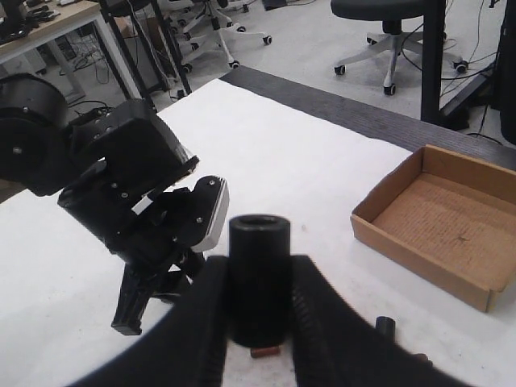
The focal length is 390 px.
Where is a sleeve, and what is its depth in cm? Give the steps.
Position in the image: (260, 243)
Opposite edges: (259, 214), (259, 347)
Apparent size = 347 - 214 = 133 px
Actual size: about 3.5 cm
Depth = focal length * actual size / apparent size = 390 * 3.5 / 133 = 10.3 cm
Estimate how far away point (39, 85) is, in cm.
32.9
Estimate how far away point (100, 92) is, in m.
2.745
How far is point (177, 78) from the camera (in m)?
2.613
